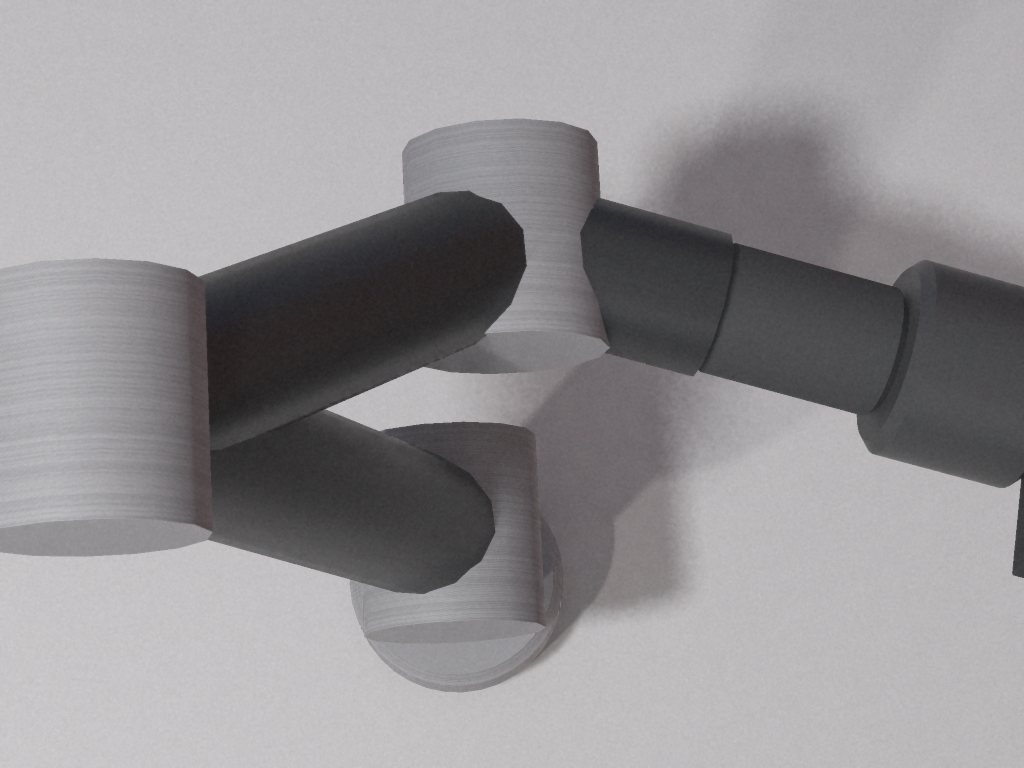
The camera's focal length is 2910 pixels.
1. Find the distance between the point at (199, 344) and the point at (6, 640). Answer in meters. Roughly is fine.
0.42
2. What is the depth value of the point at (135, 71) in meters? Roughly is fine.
1.22
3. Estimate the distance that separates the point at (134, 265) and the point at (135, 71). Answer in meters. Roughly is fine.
0.47
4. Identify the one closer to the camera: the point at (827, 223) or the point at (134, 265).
point at (134, 265)
